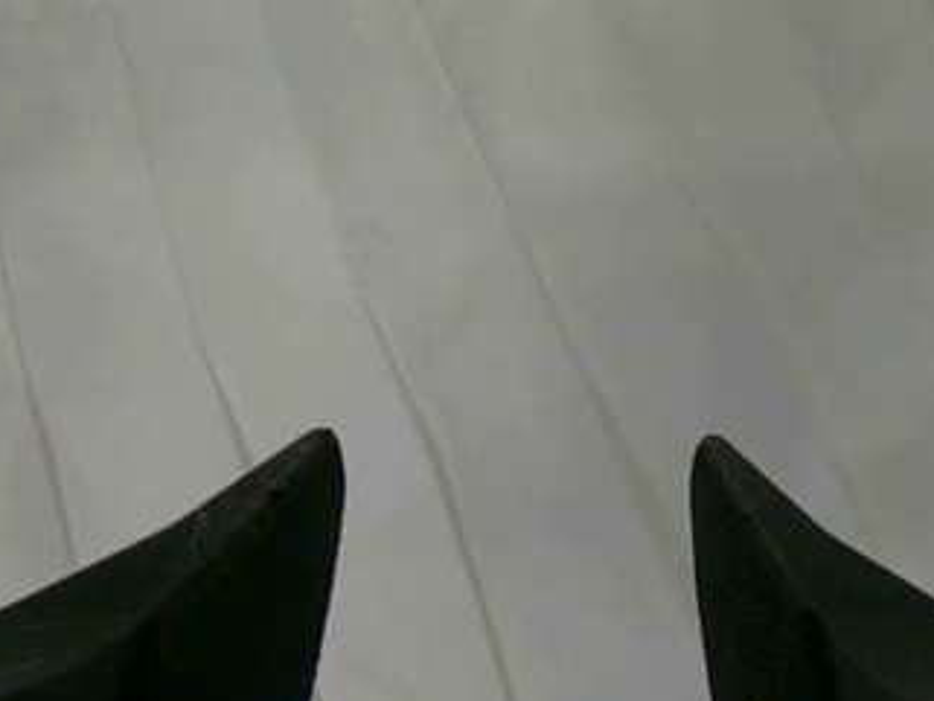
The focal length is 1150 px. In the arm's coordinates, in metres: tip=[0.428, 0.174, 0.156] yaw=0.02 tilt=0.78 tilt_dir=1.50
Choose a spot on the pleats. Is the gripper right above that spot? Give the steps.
Pleats: at (184, 146)
Going straight down, the gripper lands at: (488, 337)
Error right in the picture ≈ -0.072 m
Error up in the picture ≈ 0.047 m
Picture right, in the arm's axes = (cos(yaw), sin(yaw)) = (cos(0.02), sin(0.02)) = (1.000, 0.020)
Picture up, in the arm's axes = (-sin(yaw), cos(yaw)) = (-0.020, 1.000)
Move = error right × picture right + error up × picture up = -0.072 × (1.000, 0.020) + 0.047 × (-0.020, 1.000) = (-0.073, 0.046) m
New position = tip + move = (0.428, 0.174) + (-0.073, 0.046) = (0.355, 0.220) m
Length of the move = √((-0.073)² + 0.046²) = 0.086 m
Lined up (within 0.02 m)? 0.086 ≥ 0.02, so no
